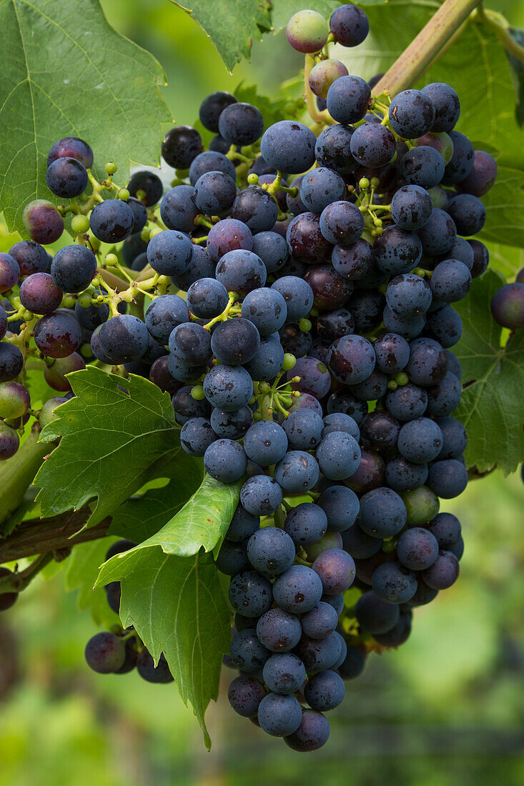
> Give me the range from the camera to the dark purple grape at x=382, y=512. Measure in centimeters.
The dark purple grape at x=382, y=512 sits about 33 centimeters away.
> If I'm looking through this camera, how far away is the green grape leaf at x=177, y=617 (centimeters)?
It's 31 centimeters away.
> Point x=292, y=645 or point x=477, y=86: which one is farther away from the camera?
I'd go with point x=477, y=86.
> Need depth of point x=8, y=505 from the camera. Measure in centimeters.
Its depth is about 34 centimeters.
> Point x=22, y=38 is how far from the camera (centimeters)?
About 36 centimeters from the camera.
